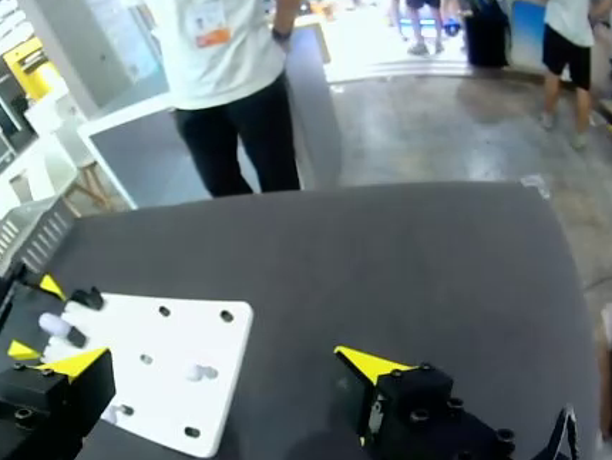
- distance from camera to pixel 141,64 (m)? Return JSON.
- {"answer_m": 2.53}
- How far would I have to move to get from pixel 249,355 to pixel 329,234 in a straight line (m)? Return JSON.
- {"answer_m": 0.16}
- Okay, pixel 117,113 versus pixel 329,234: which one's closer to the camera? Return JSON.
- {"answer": "pixel 329,234"}
